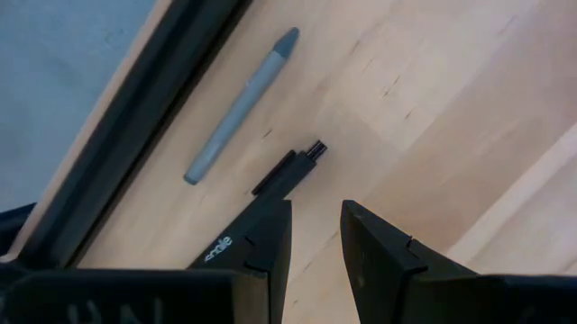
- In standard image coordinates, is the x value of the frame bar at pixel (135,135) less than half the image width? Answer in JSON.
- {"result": "yes"}
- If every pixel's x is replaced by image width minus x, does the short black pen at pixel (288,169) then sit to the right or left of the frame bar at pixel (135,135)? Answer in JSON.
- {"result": "left"}
